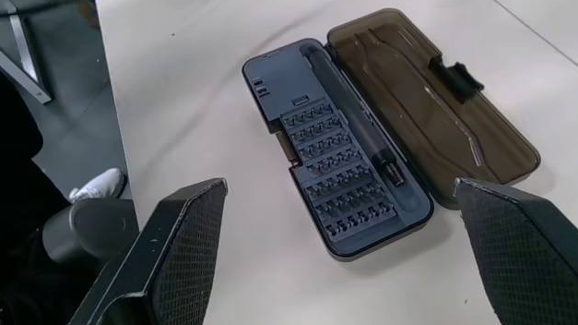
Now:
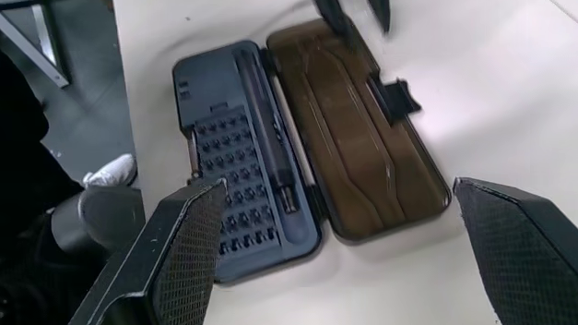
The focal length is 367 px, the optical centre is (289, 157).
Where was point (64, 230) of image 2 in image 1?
[55, 242]
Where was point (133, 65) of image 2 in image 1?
[119, 79]
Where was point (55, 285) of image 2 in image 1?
[49, 295]
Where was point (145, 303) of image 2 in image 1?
on the gripper
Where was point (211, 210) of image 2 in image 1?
on the gripper
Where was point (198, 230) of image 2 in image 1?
on the gripper
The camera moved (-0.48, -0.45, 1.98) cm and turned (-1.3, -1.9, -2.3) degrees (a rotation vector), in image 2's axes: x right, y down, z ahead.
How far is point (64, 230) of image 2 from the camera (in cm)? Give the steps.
Match in image 1: (55, 242)
Lens distortion: small
Corrected for the turn = (55, 242) rotated by (1.3, 1.9, 2.3) degrees = (70, 223)
Disparity in y = 223 − 230 = -7 px, too small to triangulate
Depth ≈ 37.9 cm
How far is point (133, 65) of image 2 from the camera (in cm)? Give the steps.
Match in image 1: (119, 79)
Lens distortion: small
Corrected for the turn = (119, 79) rotated by (1.3, 1.9, 2.3) degrees = (136, 65)
Disparity in x = 136 − 133 = 3 px, too small to triangulate
Depth ≈ 35.6 cm
